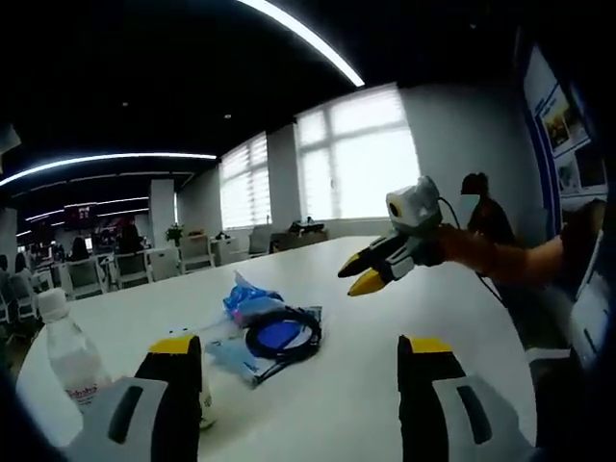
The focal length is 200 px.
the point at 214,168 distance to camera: 4.753 metres
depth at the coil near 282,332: 0.337 metres
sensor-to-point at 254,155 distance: 3.871 metres
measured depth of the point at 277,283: 0.681 metres
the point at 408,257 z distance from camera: 0.249 metres
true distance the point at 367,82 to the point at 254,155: 2.707 metres
